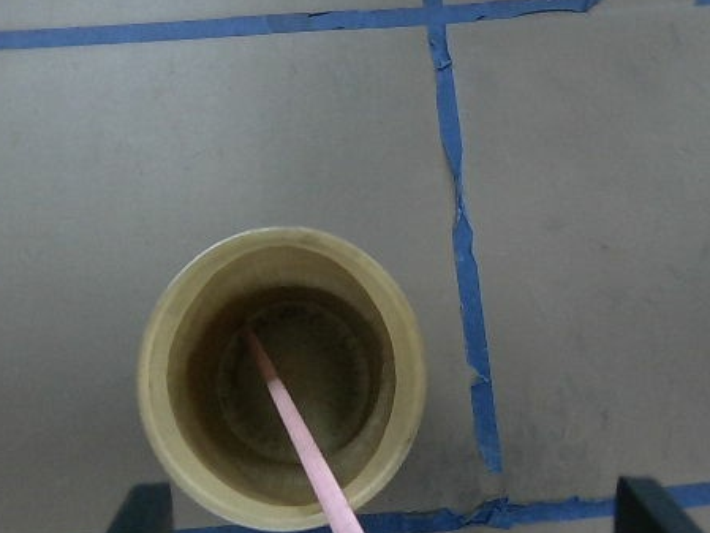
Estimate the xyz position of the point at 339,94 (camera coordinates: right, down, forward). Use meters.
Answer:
(-0.008, -0.085, 0.355)

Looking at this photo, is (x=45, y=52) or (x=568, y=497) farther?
(x=45, y=52)

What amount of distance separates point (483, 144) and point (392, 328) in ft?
0.537

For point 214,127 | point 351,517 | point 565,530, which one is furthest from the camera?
point 214,127

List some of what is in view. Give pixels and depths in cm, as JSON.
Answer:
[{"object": "tan wooden cup", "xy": [168, 393], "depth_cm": 21.4}, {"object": "pink chopstick", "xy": [301, 442], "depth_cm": 22.6}]

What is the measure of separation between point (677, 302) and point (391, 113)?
0.532 ft

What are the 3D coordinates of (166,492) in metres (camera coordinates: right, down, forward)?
(-0.036, 0.044, 0.143)

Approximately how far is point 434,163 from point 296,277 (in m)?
0.110

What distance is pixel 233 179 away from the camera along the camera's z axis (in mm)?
346

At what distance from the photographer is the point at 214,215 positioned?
0.343 metres

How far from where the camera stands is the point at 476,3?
0.366 meters

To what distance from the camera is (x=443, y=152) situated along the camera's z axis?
13.91 inches

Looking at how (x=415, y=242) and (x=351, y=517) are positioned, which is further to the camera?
(x=415, y=242)

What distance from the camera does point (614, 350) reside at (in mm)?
342

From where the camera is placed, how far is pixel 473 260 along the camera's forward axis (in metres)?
0.346

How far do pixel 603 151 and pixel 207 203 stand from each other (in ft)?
0.633

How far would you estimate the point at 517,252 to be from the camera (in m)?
0.347

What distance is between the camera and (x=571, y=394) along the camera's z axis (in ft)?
1.109
